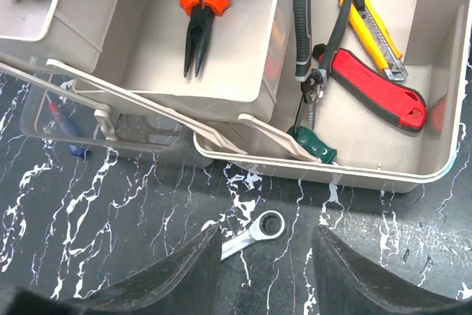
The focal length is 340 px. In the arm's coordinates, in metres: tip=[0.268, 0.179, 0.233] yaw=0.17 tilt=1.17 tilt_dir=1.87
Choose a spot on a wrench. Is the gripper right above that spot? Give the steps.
Wrench: pixel (256, 235)
Going straight down, the gripper lands at: (327, 261)
Gap right in the image ≈ -0.075 m
Gap up in the image ≈ 0.030 m
Image right, in the arm's axes = (cos(yaw), sin(yaw)) = (cos(0.17), sin(0.17)) = (0.986, 0.169)
Image up, in the arm's axes = (-sin(yaw), cos(yaw)) = (-0.169, 0.986)
Move = gap right × image right + gap up × image up = -0.075 × (0.986, 0.169) + 0.030 × (-0.169, 0.986) = (-0.079, 0.017) m
Target = tip + move = (0.268, 0.179) + (-0.079, 0.017) = (0.189, 0.196) m
Length of the move = √((-0.079)² + 0.017²) = 0.081 m
Lined up (within 0.02 m)? 0.081 ≥ 0.02, so no
